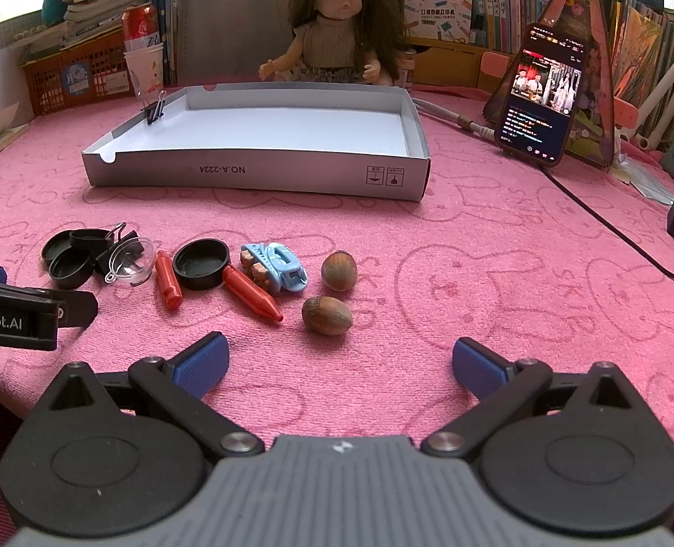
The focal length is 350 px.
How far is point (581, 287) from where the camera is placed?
0.637 feet

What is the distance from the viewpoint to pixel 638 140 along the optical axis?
39.3cm

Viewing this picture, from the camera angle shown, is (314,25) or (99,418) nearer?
(99,418)

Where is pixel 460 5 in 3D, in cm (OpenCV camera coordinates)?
(20.9, -45.1, 44.6)

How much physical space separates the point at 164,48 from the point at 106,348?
621 mm

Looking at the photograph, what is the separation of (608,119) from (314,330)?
0.427 meters

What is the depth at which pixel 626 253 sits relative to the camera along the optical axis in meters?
0.222

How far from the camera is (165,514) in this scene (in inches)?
1.52

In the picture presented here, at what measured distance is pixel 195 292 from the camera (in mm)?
187

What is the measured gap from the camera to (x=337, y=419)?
13.8cm

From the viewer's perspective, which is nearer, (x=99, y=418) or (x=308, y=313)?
(x=99, y=418)

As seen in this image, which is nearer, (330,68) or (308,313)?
(308,313)

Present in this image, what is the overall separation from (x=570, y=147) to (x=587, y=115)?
0.166ft

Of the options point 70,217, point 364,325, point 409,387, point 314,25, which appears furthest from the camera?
point 314,25

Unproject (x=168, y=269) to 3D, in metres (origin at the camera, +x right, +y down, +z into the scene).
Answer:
(-0.095, -0.002, 0.185)

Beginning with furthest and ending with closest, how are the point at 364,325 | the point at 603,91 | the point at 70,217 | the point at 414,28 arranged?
the point at 414,28 > the point at 603,91 > the point at 70,217 > the point at 364,325

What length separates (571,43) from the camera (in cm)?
27.3

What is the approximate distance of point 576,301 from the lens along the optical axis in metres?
0.184

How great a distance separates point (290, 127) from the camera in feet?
1.205

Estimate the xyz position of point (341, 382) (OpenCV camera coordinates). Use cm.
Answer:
(0.2, 4.8, 15.1)

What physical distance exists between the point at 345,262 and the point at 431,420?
0.090 meters

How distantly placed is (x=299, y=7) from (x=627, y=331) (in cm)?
56.3
